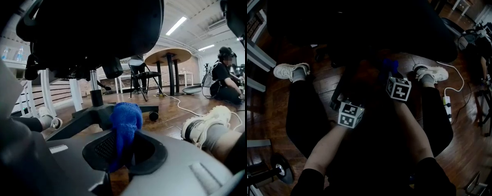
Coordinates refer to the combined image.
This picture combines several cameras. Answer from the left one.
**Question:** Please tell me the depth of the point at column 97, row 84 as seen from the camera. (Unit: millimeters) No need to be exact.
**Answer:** 259 millimetres

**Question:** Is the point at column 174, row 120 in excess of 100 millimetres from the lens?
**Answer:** yes

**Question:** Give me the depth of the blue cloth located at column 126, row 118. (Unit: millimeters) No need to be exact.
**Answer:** 99 millimetres

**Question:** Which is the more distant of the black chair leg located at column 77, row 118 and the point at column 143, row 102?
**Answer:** the point at column 143, row 102

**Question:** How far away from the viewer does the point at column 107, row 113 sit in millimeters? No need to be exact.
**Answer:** 233 millimetres

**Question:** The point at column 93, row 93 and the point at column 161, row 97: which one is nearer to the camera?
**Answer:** the point at column 93, row 93

